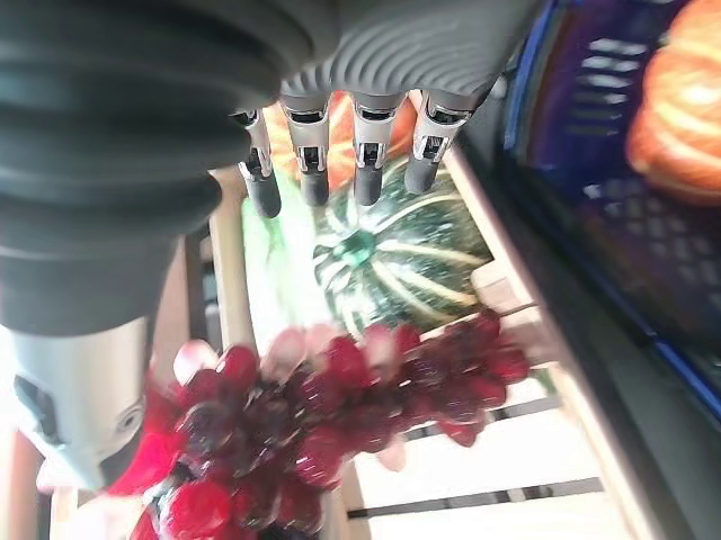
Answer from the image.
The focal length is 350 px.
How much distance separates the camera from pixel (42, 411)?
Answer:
It's about 2.3 in away.
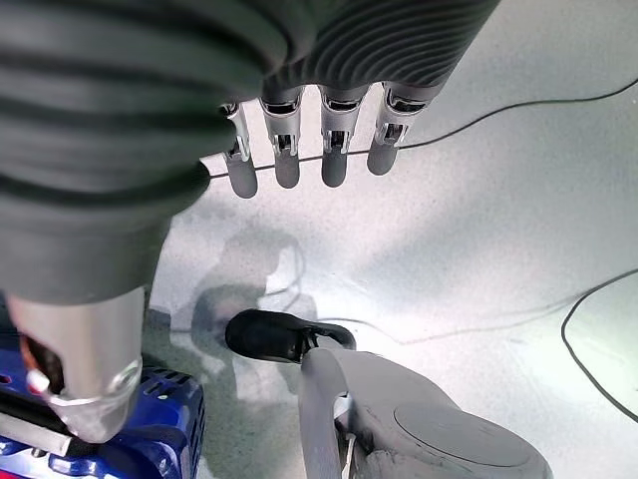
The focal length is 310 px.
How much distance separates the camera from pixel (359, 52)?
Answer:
It's about 3.3 in away.
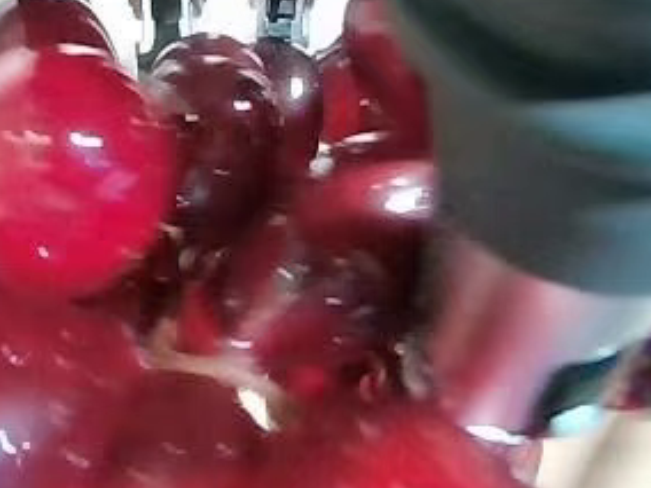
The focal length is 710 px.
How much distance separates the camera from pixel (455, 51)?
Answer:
It's about 2.4 in away.
